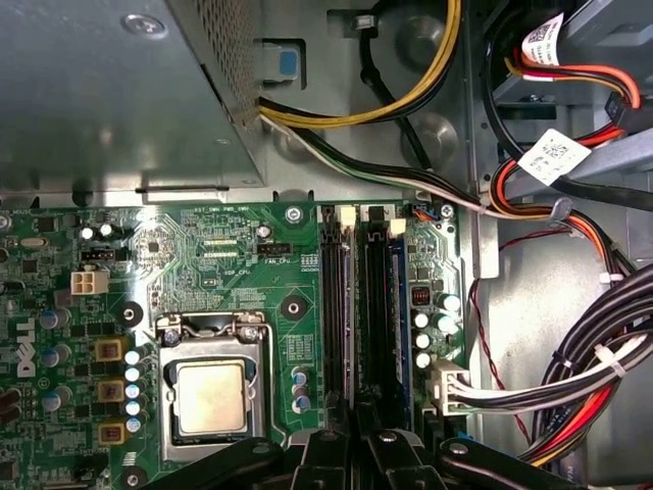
> How far is pixel (94,449) to pixel (63,48), in centimeters?
18.0
> How far is pixel (18,425) to pixel (132,49), in centimeters?
19.2
> How far is pixel (534,290) to pixel (110,241), in centimeters?
21.2
> Hey, which is nearer the camera, pixel (534,290) or pixel (132,49)?
pixel (132,49)
> How do pixel (63,48) and pixel (94,449) compare, which is closer to the camera?
pixel (63,48)
> How far is pixel (18,425) from where the picture was taken, in centimeters?
18.1
